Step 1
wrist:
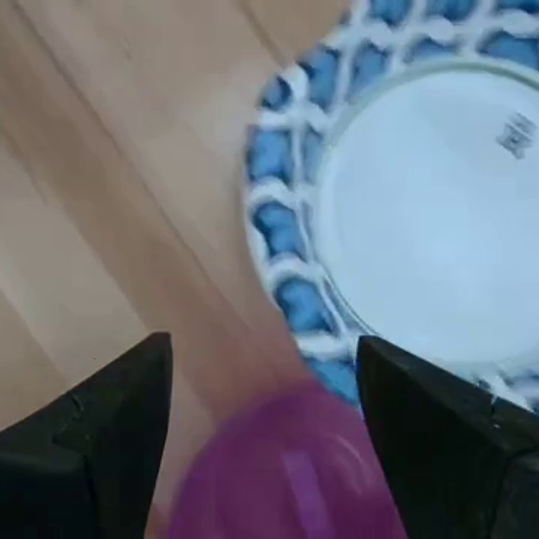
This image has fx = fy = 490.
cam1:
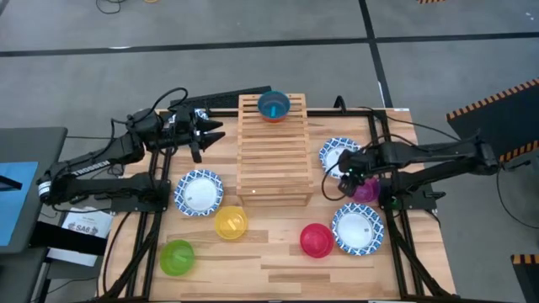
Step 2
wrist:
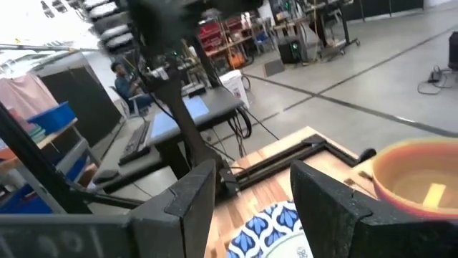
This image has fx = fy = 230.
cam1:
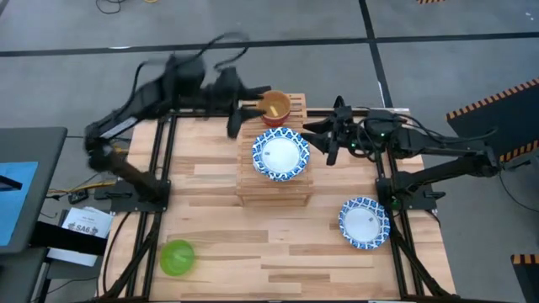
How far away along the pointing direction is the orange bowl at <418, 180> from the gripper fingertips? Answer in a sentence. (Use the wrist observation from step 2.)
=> The fingertips would draw even with the orange bowl at <418, 180> after a forward move of 0.165 metres.
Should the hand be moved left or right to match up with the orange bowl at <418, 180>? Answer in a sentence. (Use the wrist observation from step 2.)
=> Compared with the jaws, the orange bowl at <418, 180> is off to the right.
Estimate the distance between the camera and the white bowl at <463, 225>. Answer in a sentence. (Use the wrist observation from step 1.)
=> The estimated depth of the white bowl at <463, 225> from the camera is 0.196 metres.
